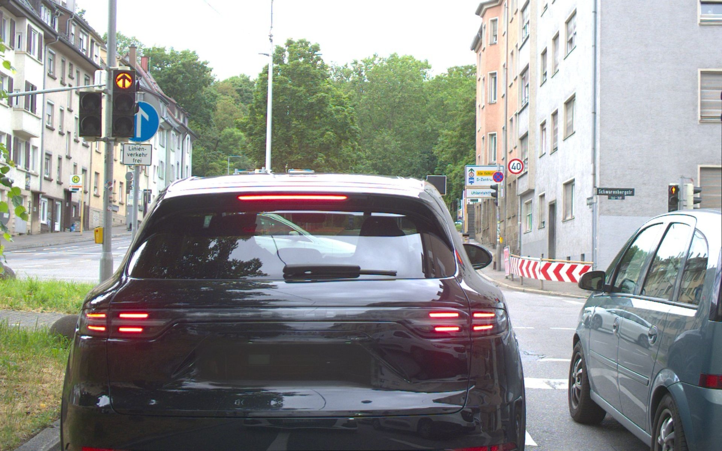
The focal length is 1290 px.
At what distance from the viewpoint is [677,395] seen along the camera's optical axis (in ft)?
21.8

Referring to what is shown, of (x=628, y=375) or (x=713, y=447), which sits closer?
(x=713, y=447)

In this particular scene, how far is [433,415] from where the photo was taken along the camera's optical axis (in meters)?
5.00

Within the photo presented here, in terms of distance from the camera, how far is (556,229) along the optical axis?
1855 inches

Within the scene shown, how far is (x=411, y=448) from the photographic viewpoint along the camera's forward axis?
4903 mm

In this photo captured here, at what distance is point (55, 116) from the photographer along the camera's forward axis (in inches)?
2871

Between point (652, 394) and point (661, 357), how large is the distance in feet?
0.93

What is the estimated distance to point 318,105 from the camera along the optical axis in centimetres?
6122

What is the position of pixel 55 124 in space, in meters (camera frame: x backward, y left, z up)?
(-72.90, 17.15, 5.43)

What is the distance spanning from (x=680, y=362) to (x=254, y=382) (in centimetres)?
276

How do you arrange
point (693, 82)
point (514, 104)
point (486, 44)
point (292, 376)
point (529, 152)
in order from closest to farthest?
1. point (292, 376)
2. point (693, 82)
3. point (529, 152)
4. point (514, 104)
5. point (486, 44)

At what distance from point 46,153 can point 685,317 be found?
223 feet

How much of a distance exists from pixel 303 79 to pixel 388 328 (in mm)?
59190

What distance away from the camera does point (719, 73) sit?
36.1 meters

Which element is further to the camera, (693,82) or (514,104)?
(514,104)

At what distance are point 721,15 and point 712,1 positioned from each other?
3.80m

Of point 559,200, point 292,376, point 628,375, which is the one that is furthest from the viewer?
point 559,200

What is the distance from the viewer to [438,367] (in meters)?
4.85

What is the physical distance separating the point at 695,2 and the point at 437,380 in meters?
33.3

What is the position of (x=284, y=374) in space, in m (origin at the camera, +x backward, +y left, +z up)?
(-4.83, 0.28, -0.57)

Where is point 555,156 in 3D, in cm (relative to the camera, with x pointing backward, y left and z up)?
(-4783, -732, 240)

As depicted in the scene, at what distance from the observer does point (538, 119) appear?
51670 millimetres
